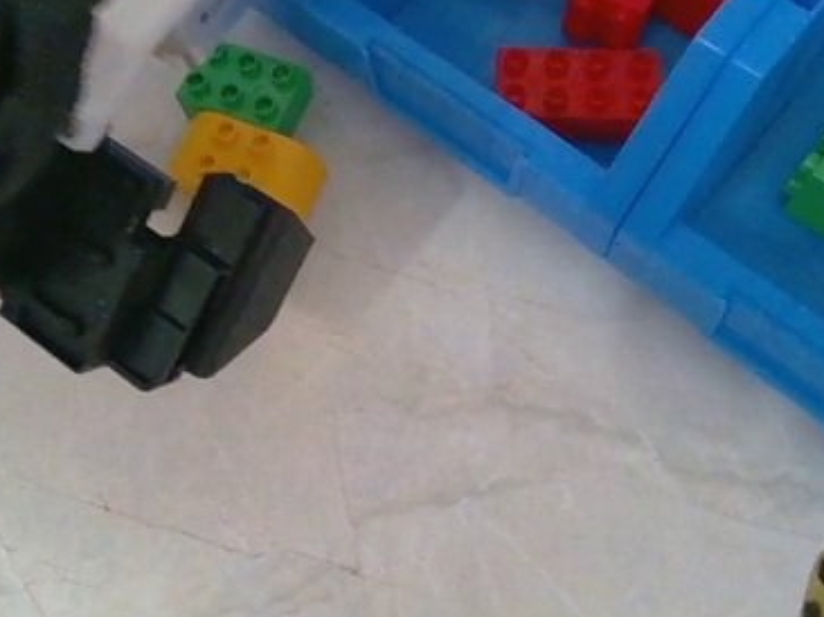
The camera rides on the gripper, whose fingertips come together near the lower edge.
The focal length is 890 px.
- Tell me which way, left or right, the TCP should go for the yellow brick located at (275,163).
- Looks like left.
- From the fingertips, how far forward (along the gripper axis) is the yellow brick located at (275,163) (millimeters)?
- I'd say 268mm.
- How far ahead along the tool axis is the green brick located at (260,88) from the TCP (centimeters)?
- 29.5cm in the pointing direction.
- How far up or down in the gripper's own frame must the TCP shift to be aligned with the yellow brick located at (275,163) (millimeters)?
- You'd move 47mm down.
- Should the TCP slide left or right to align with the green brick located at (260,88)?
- My answer: left.
